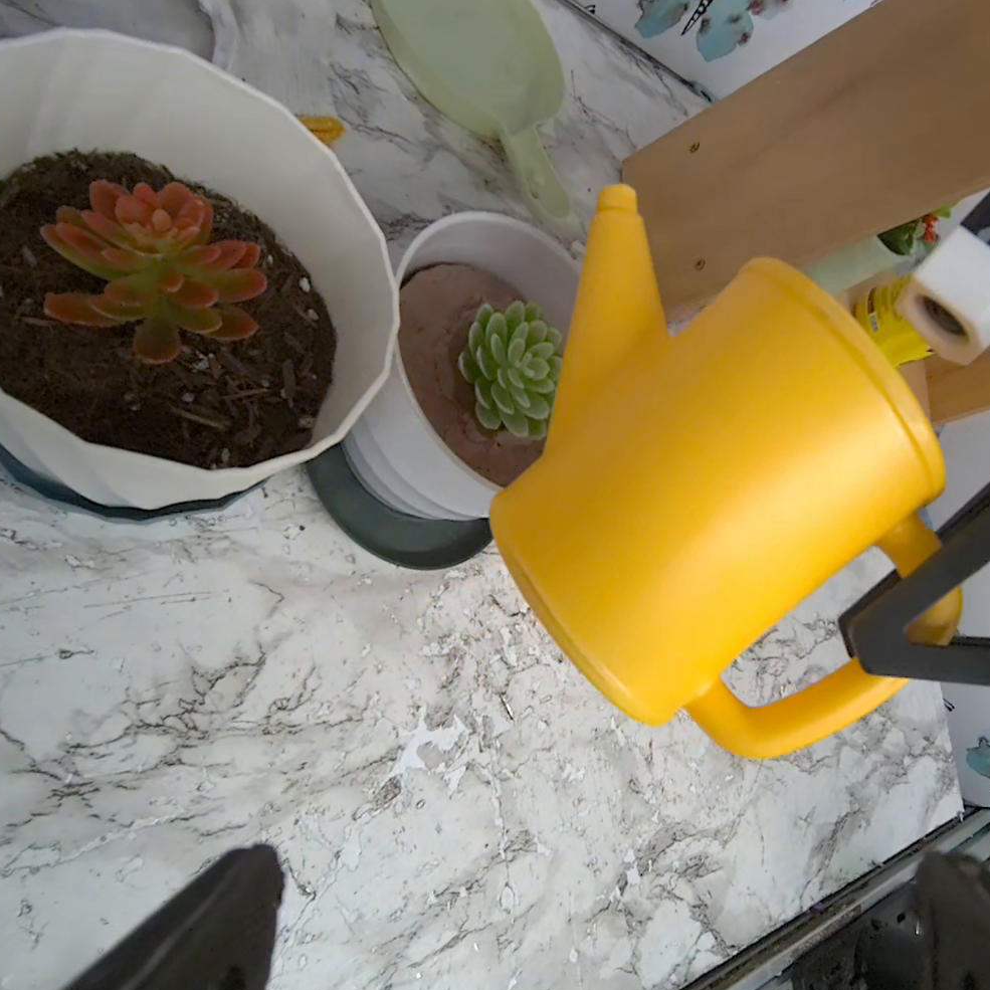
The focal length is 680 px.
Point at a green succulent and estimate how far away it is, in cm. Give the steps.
Location: (508, 367)
Endpoints: (495, 432), (523, 301)
Apparent size = √((523 − 495)² + (432 − 301)²) = 134 px
True size ≈ 6.0 cm
Depth = focal length × true size / apparent size = 680 × 6.0 / 134 = 30.4 cm
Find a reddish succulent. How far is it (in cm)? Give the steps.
Location: (150, 262)
Endpoints: (152, 364), (155, 189)
Apparent size = √((155 − 152)² + (364 − 189)²) = 175 px
True size ≈ 5.8 cm
Depth = focal length × true size / apparent size = 680 × 5.8 / 175 = 22.5 cm
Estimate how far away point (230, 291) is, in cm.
24.2
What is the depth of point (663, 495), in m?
0.187
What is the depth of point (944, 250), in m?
0.198
